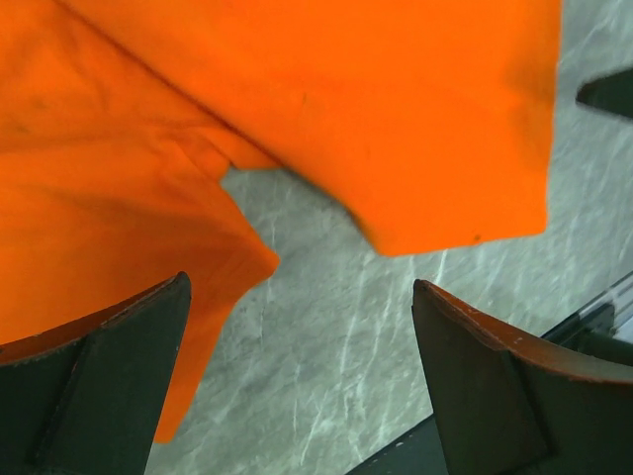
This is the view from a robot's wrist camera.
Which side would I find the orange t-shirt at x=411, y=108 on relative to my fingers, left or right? right
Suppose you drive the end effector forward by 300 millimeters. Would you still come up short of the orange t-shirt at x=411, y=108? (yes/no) No.
